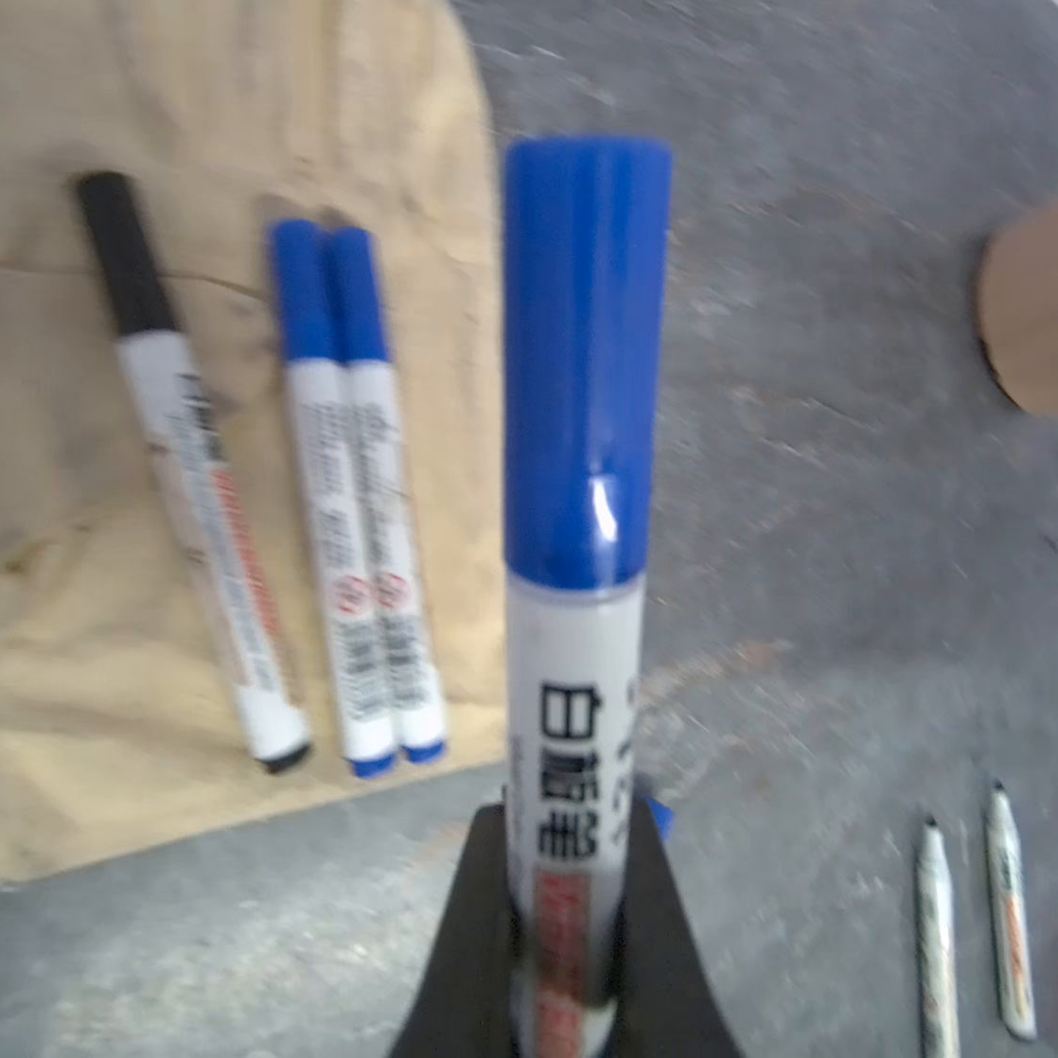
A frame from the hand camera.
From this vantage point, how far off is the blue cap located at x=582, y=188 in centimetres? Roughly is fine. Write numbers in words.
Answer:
Five centimetres.
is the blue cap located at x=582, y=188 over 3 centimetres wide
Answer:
No.
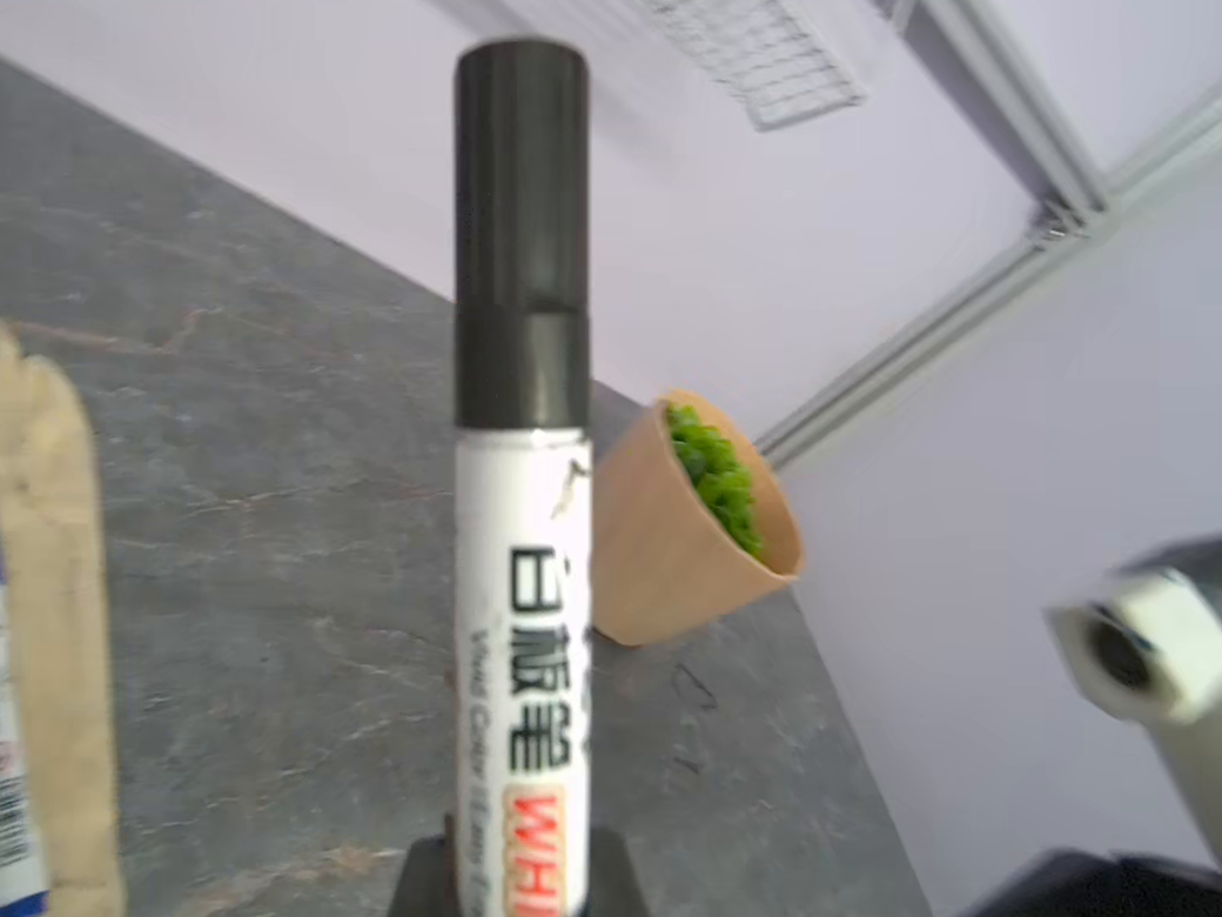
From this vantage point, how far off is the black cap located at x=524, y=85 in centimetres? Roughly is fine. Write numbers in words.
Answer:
Seven centimetres.
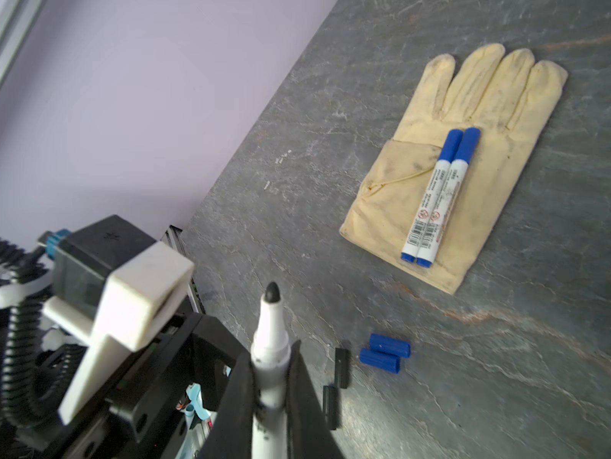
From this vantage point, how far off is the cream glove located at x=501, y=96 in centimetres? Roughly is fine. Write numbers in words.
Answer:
Twenty-five centimetres.
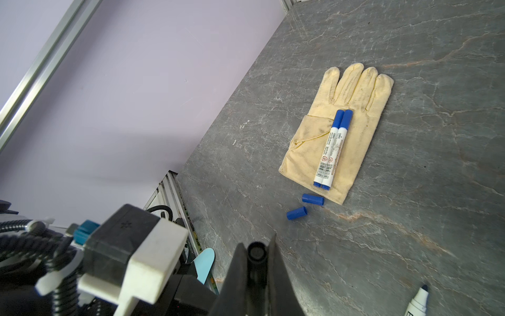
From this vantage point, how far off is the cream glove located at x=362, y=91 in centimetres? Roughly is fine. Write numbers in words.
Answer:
Thirty-two centimetres.
